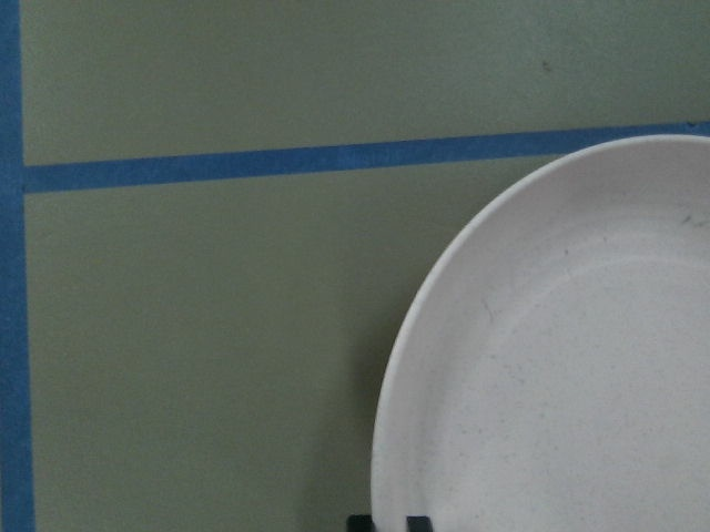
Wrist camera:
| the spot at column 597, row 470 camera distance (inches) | 7.2 |
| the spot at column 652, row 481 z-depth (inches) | 7.3 |
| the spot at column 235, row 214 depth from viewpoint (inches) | 7.4 |
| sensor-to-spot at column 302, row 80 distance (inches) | 7.8 |
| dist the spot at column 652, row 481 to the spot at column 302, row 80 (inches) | 7.8 |
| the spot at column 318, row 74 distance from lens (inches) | 7.8 |
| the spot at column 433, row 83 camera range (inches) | 8.0 |
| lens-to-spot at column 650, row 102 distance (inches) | 8.5 |
